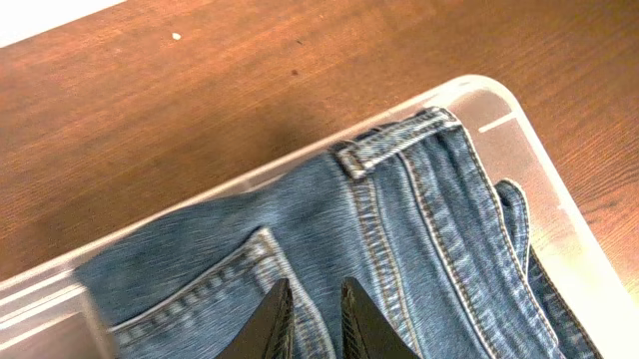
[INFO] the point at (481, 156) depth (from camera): 0.330 m
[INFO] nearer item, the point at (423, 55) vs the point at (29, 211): the point at (29, 211)
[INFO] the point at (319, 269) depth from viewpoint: 0.151 m
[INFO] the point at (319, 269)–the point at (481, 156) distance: 0.253 m
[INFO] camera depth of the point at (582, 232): 0.334 m
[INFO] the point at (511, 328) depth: 0.163 m
